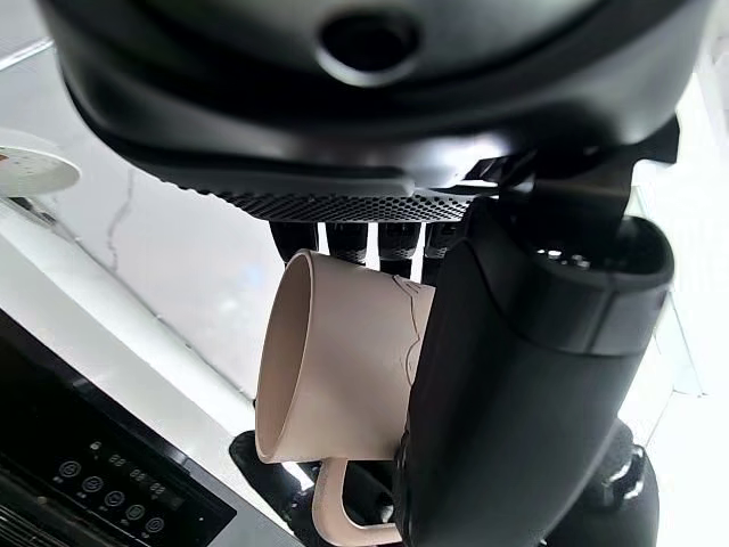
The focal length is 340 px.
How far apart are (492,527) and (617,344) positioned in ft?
0.161

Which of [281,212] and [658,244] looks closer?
[658,244]

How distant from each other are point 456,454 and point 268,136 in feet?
0.236

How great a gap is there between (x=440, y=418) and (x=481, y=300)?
3.1 cm

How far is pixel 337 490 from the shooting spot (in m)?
0.119

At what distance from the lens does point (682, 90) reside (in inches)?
1.99

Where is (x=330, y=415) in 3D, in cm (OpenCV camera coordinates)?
(-1.5, 4.0, 10.7)

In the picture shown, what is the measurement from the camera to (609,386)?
64 mm

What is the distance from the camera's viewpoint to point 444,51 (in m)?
0.045

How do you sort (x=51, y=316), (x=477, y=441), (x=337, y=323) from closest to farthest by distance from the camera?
(x=477, y=441), (x=337, y=323), (x=51, y=316)

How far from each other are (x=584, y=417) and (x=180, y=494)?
450 millimetres

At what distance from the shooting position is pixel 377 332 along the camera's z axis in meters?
0.112

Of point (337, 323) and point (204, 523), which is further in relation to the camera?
point (204, 523)

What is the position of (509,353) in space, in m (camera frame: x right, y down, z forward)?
(0.024, 0.012, 0.063)

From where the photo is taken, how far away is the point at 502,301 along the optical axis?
61 mm

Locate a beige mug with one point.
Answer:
[342, 375]

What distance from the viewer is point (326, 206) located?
0.094 meters

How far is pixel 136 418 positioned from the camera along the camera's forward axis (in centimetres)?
34.9
